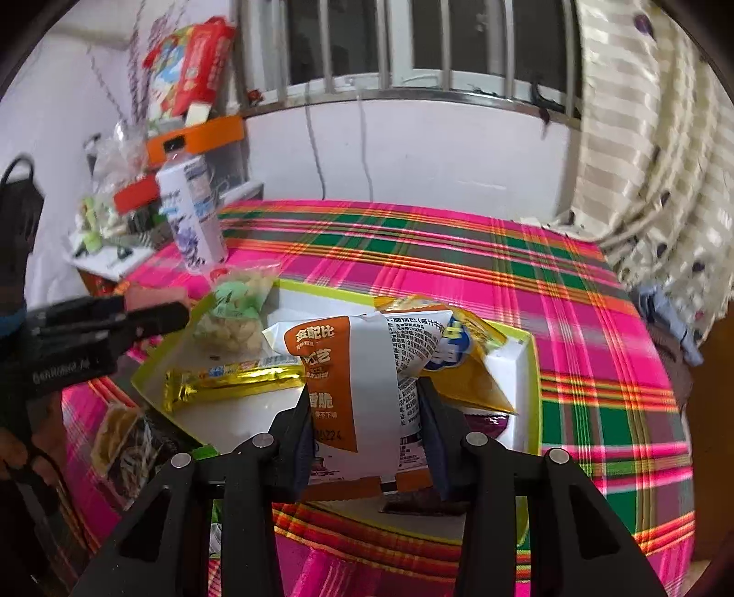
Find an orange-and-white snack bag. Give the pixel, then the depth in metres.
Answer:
(363, 381), 0.091 metres

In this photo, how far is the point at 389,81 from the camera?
50.4 cm

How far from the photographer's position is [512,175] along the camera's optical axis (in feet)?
1.70

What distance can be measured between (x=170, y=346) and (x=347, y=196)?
609 mm

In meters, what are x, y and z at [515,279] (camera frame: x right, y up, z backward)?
(0.174, 0.038, -0.296)

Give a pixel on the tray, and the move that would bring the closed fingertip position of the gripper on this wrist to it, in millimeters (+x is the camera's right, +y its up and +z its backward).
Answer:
(523,365), offset (117, -4, -57)

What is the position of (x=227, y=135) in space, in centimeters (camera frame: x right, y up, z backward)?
(-36.3, 46.3, -56.8)

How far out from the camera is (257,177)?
73.0cm

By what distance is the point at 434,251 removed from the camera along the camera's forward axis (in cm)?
34.7

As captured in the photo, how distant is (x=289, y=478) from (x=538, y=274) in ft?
1.14

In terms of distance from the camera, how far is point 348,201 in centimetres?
49.4

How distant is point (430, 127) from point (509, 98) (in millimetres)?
204

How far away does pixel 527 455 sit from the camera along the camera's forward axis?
0.223 feet

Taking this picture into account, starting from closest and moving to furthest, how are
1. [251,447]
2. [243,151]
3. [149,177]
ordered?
1. [251,447]
2. [149,177]
3. [243,151]

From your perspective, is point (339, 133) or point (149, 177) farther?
point (339, 133)

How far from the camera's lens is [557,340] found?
223 mm

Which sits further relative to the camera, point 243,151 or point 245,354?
point 243,151

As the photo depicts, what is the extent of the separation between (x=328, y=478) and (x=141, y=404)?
0.20 metres

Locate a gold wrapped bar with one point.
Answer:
(234,379)

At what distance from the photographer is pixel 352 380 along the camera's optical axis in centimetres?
9.1
